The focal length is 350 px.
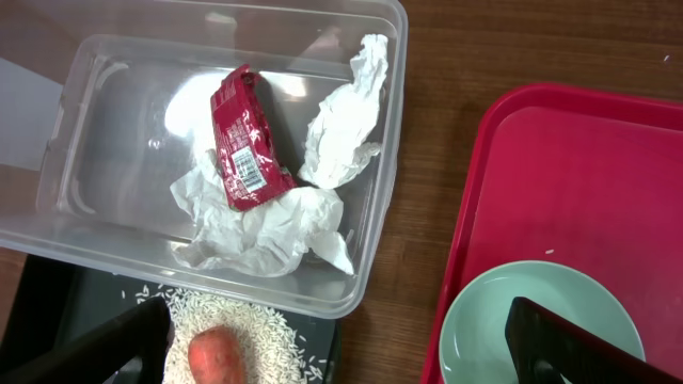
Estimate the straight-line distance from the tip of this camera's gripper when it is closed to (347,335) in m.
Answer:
0.202

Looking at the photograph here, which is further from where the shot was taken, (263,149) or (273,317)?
(273,317)

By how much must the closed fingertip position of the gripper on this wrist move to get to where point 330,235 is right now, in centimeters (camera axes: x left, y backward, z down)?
(0.8, -16.4, -0.2)

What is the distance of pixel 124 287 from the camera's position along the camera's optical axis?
308 mm

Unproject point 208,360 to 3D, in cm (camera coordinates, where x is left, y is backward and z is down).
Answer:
(9.7, -25.0, 12.1)

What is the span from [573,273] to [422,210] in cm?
11.2

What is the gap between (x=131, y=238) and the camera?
0.311 metres

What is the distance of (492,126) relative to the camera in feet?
0.890

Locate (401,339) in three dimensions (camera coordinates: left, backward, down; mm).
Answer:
(-47, -274, 116)

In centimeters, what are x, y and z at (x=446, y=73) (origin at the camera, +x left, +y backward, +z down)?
(-8.9, -29.3, -10.2)

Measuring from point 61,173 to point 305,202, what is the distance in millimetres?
246

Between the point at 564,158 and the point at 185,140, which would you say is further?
the point at 185,140

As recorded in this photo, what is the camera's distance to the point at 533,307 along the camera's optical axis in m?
0.085

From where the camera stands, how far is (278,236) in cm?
26.4

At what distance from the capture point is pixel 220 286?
208mm

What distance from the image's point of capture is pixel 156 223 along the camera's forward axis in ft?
1.011

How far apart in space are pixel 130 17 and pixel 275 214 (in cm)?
21.1

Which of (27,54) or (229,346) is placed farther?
(27,54)

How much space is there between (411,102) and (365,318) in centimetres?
18.3

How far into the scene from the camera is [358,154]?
0.826 ft

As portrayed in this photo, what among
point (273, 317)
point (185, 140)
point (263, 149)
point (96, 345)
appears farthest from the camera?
point (185, 140)

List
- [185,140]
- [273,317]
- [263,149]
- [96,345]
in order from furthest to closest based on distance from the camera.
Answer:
[185,140] > [273,317] > [263,149] > [96,345]

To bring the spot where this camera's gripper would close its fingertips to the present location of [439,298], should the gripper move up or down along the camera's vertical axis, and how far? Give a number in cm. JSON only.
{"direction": "down", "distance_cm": 4.9}

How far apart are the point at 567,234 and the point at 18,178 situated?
0.457 metres

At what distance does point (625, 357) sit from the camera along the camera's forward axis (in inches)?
2.46

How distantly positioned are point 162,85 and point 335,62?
0.166 m

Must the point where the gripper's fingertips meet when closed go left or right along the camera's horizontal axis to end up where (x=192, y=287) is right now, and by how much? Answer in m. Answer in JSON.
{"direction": "left", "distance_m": 0.088}
